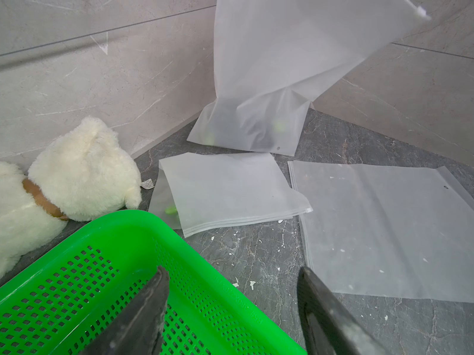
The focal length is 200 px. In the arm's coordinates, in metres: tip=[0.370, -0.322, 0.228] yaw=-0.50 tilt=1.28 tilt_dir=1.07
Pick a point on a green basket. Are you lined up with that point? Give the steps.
Green basket: pixel (48, 312)
Spot straight below the gripper: (233, 343)
Gap right in the image ≈ -0.208 m
Gap up in the image ≈ 0.026 m
Image right, in the arm's axes = (cos(yaw), sin(yaw)) = (cos(-0.50), sin(-0.50)) = (0.878, -0.479)
Image up, in the arm's axes = (-sin(yaw), cos(yaw)) = (0.479, 0.878)
Move = gap right × image right + gap up × image up = -0.208 × (0.878, -0.479) + 0.026 × (0.479, 0.878) = (-0.170, 0.122) m
New position = tip + move = (0.370, -0.322) + (-0.170, 0.122) = (0.200, -0.200) m
Distance to move = √((-0.170)² + 0.122²) = 0.209 m
Lined up (within 0.02 m)? 0.209 ≥ 0.02, so no
